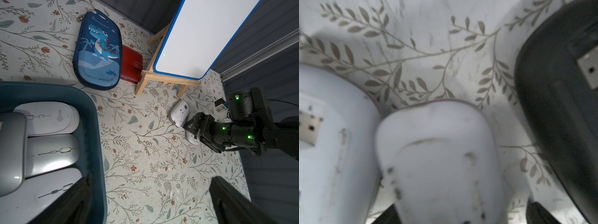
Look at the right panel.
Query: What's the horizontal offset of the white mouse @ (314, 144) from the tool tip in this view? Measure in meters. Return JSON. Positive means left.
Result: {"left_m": 0.067}
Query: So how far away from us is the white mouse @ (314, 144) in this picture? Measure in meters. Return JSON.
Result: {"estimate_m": 0.064}
